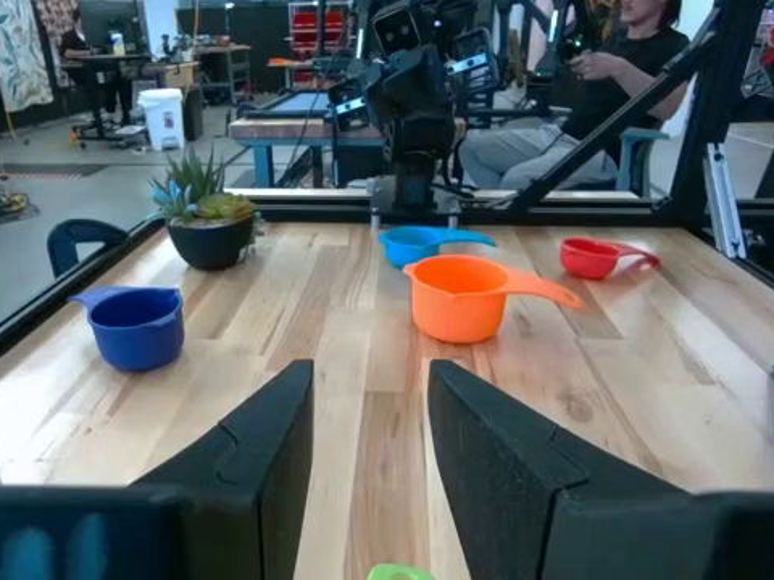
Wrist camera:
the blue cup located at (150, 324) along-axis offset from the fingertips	277 millimetres.
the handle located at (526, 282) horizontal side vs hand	Right.
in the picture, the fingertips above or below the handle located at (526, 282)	Below.
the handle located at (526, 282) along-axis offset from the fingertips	317 millimetres.
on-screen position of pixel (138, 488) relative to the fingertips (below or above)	Below.
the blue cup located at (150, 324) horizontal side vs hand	Left.
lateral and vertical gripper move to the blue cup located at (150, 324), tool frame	Left: 152 millimetres; down: 105 millimetres.
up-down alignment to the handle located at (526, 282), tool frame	Down: 84 millimetres.
